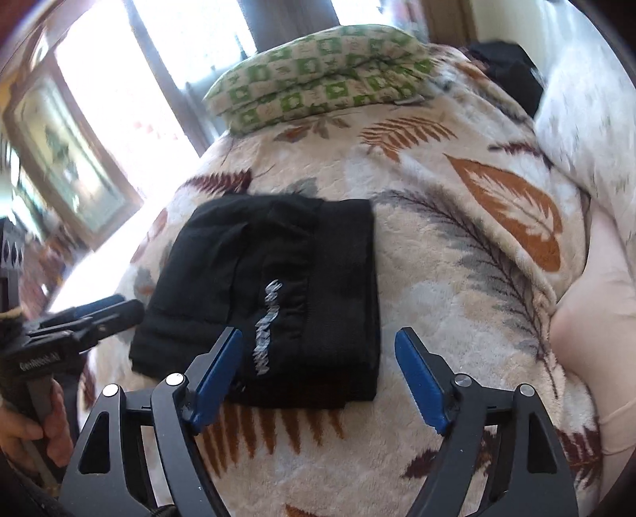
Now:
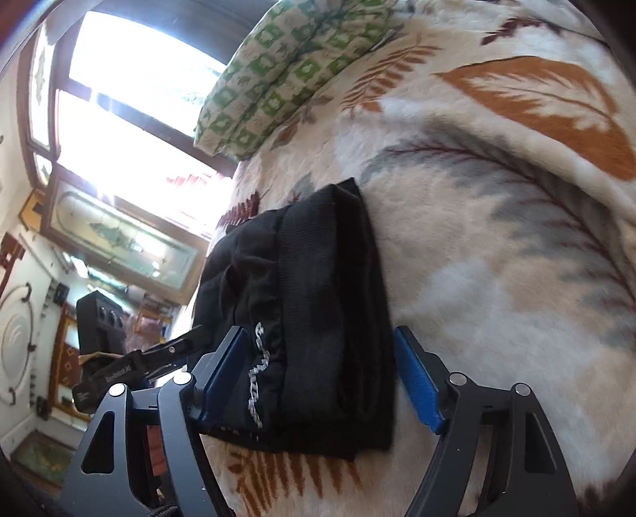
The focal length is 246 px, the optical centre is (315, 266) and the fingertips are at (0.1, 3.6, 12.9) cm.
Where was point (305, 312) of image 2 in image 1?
[336, 280]
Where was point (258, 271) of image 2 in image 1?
[291, 237]
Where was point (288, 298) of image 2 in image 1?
[320, 266]
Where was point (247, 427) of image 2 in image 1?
[243, 374]
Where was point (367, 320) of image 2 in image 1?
[371, 299]
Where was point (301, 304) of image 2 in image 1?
[332, 273]
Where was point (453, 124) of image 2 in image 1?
[451, 198]
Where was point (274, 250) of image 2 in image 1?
[312, 227]
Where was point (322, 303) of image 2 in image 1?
[352, 278]
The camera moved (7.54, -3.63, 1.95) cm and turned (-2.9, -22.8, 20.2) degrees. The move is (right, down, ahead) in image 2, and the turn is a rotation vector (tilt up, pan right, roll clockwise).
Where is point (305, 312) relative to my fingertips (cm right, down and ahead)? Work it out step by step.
In image 1: (336, 280)
Lens distortion: small
Without the rotation = (336, 280) rotated by (2.9, 22.8, -20.2) degrees = (444, 241)
Shift in x = 444 − 305 = 139 px
Pixels from centre = 444 − 315 = 129 px
Depth = (focal length × move right − pixels from centre × move ahead) ÷ shift = (246 × 7.54 − 129 × 1.95) ÷ 139 = (1854.84 − 251.55) ÷ 139 = 1603.29 ÷ 139 = 11.5 cm
Right of the camera = (x − centre x) × depth ÷ focal length = (305 − 315) × 11.5 ÷ 246 = -0.5 cm
Down from the camera = (y − centre y) × depth ÷ focal length = (312 − 266) × 11.5 ÷ 246 = 2.2 cm
From the fingertips = (right, down, depth) − fingertips = (-0.5, 2.2, 11.5) − (0.1, 3.6, 12.9) = (-0.6, -1.4, -1.4) cm
Would the fingertips close on that exact spot? maybe
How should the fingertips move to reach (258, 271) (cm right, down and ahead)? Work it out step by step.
In image 1: (291, 237)
Lens distortion: small
Without the rotation = (291, 237) rotated by (2.9, 22.8, -20.2) degrees = (378, 216)
Shift in x = 378 − 258 = 120 px
Pixels from centre = 378 − 315 = 63 px
Depth = (focal length × move right − pixels from centre × move ahead) ÷ shift = (246 × 7.54 − 63 × 1.95) ÷ 120 = (1854.84 − 122.85) ÷ 120 = 1731.99 ÷ 120 = 14.4 cm
Right of the camera = (x − centre x) × depth ÷ focal length = (258 − 315) × 14.4 ÷ 246 = -3.3 cm
Down from the camera = (y − centre y) × depth ÷ focal length = (271 − 266) × 14.4 ÷ 246 = 0.3 cm
From the fingertips = (right, down, depth) − fingertips = (-3.3, 0.3, 14.4) − (0.1, 3.6, 12.9) = (-3.4, -3.3, 1.5) cm
Would the fingertips close on that exact spot? no
